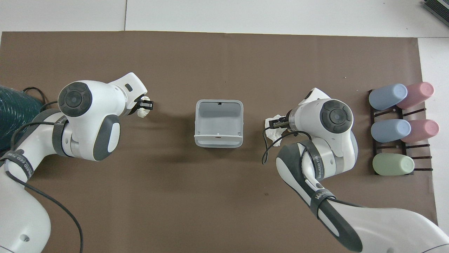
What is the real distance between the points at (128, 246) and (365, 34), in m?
1.169
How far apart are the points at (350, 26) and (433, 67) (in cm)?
35.1
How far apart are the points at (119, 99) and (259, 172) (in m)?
0.522
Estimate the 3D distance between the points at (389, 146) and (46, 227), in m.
0.997
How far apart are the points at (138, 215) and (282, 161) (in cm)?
56.0
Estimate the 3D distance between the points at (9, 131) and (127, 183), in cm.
37.0
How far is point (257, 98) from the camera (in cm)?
89.5
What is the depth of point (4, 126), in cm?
69.3
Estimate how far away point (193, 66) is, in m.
0.915
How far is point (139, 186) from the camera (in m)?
0.848
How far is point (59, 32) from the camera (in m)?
0.929
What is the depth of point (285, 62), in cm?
92.2
